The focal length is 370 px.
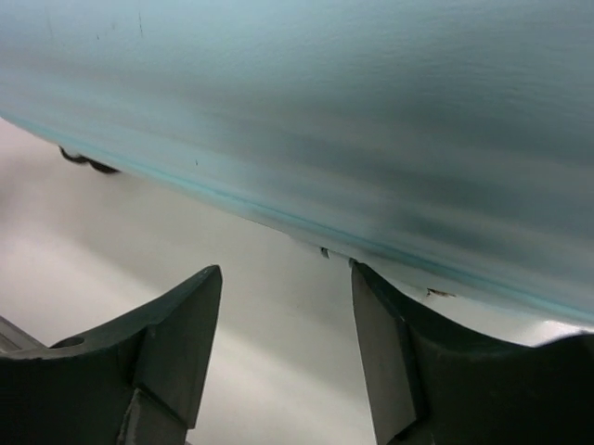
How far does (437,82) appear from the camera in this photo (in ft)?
0.284

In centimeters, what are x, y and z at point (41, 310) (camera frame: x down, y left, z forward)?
(8.6, 26.2, 36.9)

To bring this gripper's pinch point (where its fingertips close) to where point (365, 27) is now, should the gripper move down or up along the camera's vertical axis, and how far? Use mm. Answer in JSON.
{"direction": "up", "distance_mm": 65}

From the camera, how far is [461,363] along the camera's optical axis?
0.049m

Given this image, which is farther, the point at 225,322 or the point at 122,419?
the point at 225,322

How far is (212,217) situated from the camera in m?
0.343

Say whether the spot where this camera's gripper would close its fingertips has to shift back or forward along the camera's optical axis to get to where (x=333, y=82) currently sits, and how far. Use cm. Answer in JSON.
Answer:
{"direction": "back", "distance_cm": 5.1}

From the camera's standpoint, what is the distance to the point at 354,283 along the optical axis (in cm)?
14.5

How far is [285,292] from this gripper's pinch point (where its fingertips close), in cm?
15.1

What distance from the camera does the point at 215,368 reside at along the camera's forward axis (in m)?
0.292

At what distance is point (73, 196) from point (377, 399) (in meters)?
0.423

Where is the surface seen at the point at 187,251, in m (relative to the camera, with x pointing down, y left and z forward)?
(0.024, 0.103, 0.338)

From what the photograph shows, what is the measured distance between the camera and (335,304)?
28.0cm

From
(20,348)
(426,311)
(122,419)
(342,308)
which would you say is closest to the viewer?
(122,419)

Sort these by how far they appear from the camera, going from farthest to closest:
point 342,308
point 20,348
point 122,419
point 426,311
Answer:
1. point 20,348
2. point 342,308
3. point 426,311
4. point 122,419

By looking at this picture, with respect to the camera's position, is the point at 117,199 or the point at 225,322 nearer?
the point at 225,322

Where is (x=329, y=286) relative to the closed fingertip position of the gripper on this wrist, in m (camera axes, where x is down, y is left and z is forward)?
(0.028, -0.029, 0.137)

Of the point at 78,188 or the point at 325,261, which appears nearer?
the point at 325,261

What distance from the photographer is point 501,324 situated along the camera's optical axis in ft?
0.789

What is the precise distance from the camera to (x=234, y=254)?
322 millimetres

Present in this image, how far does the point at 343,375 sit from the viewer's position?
0.261 meters

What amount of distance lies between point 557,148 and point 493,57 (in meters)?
0.027

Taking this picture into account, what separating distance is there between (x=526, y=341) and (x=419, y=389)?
0.211m

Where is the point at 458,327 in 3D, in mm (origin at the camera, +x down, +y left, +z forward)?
(24, -37, 84)

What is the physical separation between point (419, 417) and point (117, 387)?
5.5cm

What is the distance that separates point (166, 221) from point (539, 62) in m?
0.336

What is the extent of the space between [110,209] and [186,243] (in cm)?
10.9
